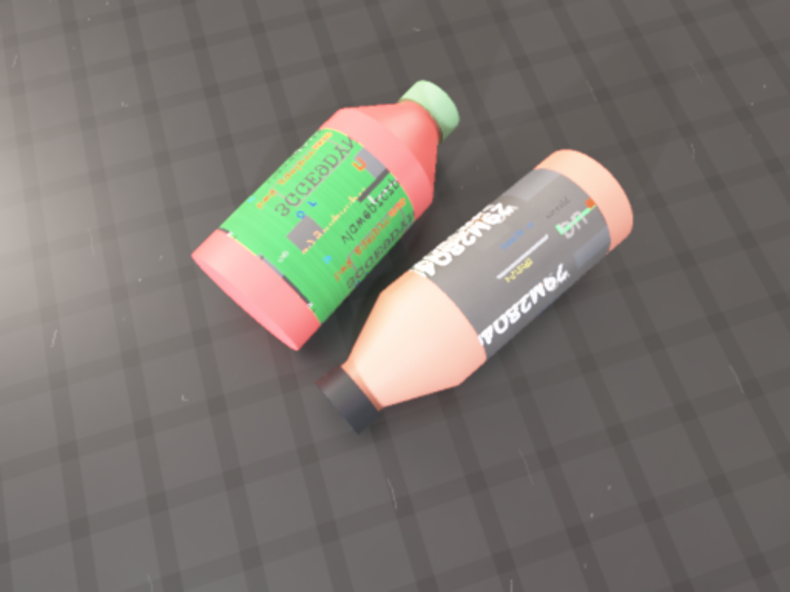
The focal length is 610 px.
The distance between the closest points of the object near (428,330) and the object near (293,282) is 12 mm.
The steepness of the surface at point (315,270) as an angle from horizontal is 44 degrees.
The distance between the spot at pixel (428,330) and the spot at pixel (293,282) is 59 mm.
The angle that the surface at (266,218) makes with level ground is 14 degrees.
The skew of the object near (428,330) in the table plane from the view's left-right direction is 41 degrees.
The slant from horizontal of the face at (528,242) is 7 degrees.
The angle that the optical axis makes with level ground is 71 degrees.
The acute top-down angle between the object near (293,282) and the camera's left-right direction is 50 degrees.
